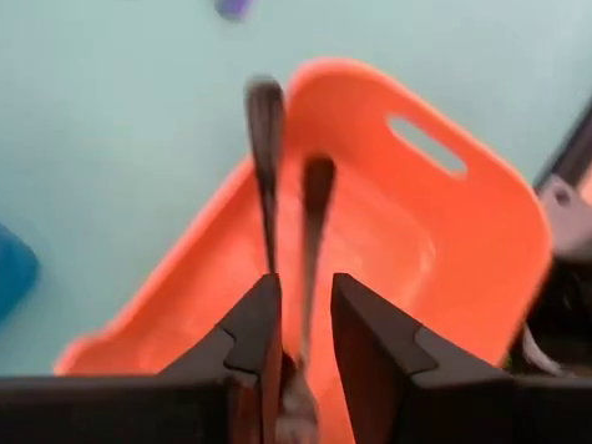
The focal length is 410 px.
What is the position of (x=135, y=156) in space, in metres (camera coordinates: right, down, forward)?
(-0.103, -0.042, 0.251)

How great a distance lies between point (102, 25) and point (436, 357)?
296 mm

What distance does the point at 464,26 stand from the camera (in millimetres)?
315

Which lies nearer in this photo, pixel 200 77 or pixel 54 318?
pixel 54 318

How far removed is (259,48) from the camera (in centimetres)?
28.2

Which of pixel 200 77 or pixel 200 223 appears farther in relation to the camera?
pixel 200 77

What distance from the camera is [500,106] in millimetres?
305

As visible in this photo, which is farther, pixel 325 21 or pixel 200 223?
pixel 325 21

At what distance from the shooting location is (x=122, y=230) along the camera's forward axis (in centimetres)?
24.1

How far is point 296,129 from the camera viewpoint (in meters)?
0.235

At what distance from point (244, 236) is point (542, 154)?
226 mm

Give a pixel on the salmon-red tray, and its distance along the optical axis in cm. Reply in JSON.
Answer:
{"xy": [472, 236], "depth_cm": 24.3}

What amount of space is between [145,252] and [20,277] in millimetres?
66

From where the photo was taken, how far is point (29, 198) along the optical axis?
23.4 cm

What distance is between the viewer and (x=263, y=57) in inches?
11.05

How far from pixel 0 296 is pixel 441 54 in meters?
0.328

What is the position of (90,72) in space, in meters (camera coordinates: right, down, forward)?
(-0.136, -0.098, 0.256)

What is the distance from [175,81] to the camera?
0.266 meters
